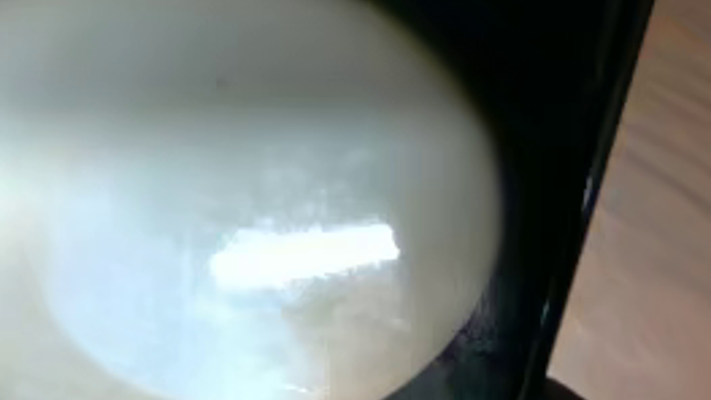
The actual distance between pixel (106, 241) and pixel (131, 47) is close to 1.8 centimetres.
Measured from the camera, pixel (112, 144) is 6.7 centimetres away.
Of pixel (590, 295) and pixel (136, 68), the one sitting further away is pixel (590, 295).
Pixel (112, 144) and pixel (433, 120) sit about 2.5 centimetres from each other.
